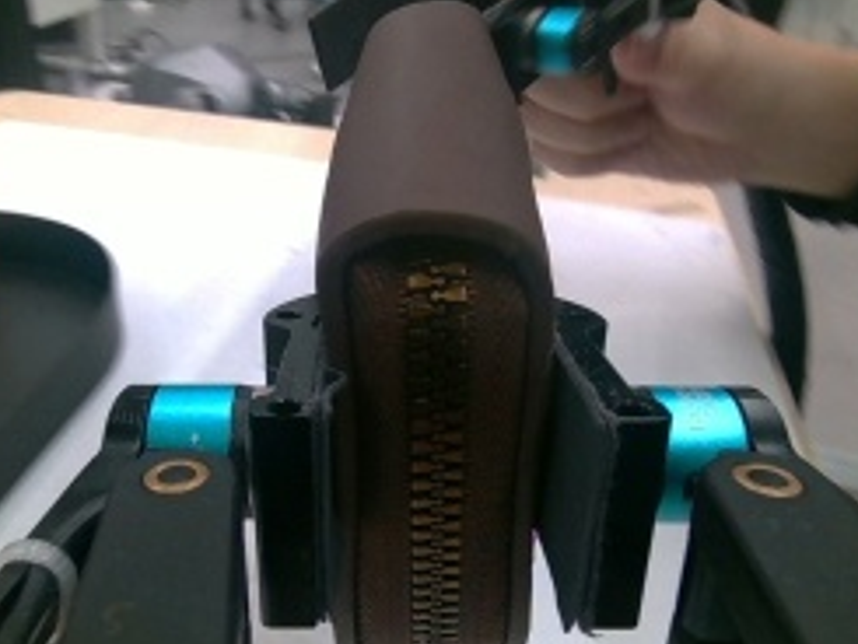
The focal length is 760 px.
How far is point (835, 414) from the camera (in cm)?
145.4
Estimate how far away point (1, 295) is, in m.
0.36
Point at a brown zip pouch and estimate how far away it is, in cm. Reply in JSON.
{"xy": [429, 267], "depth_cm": 8.1}
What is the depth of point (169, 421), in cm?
8.7
